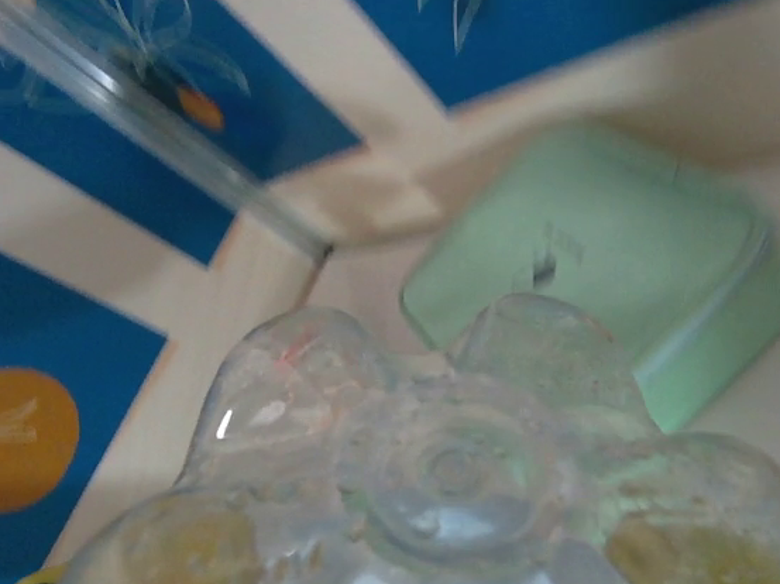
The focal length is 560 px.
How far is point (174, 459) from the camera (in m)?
0.752
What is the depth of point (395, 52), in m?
0.498
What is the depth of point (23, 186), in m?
0.628
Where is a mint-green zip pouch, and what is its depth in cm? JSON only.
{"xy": [598, 223], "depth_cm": 39.8}
